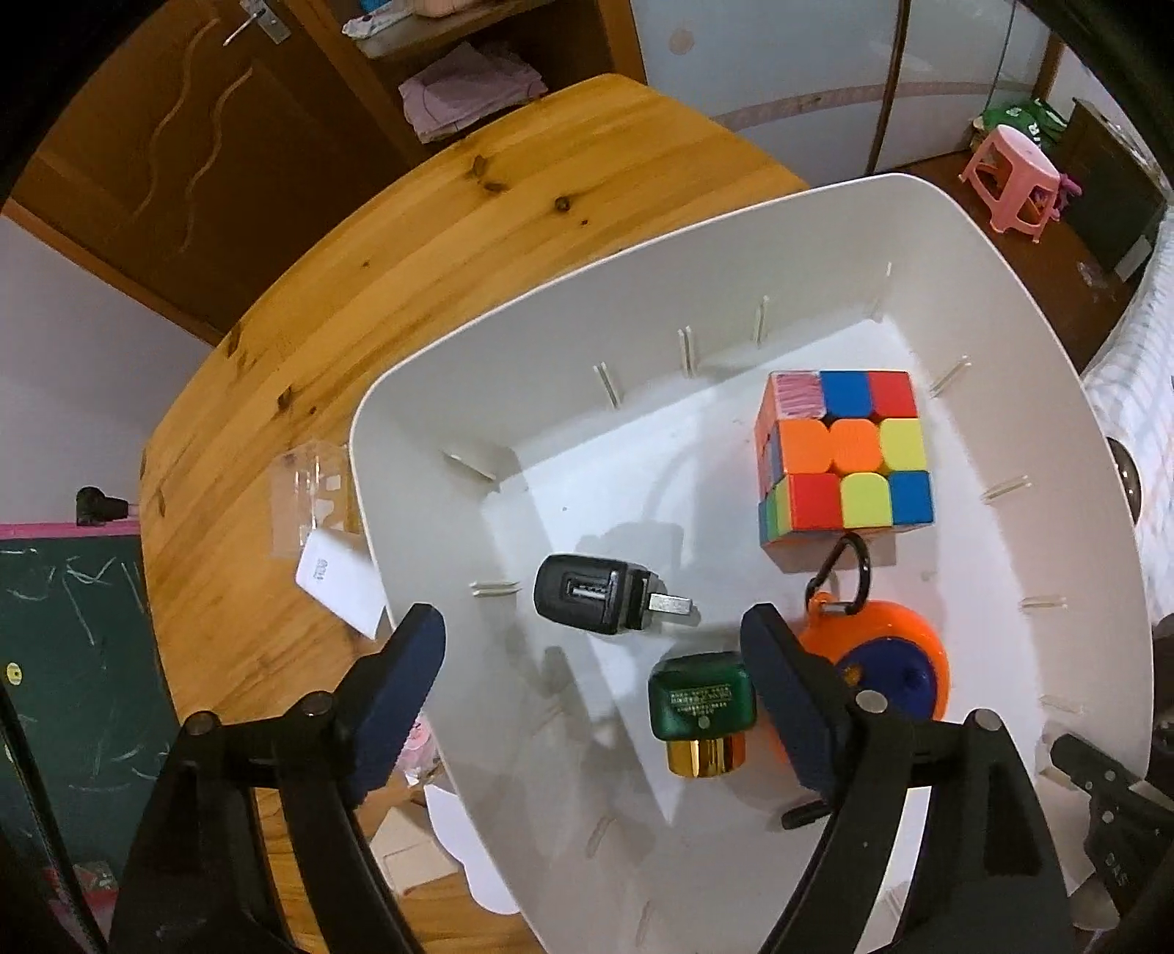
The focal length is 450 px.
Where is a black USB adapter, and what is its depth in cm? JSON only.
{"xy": [595, 595], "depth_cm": 13.3}
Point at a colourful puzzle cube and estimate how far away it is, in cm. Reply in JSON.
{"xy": [844, 456], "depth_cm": 12.8}
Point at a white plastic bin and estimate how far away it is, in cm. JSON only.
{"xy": [734, 243], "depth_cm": 13.2}
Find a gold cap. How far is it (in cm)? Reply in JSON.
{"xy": [706, 759], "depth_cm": 13.7}
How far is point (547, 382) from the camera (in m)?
0.171
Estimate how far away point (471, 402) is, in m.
0.163
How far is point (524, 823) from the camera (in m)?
0.116
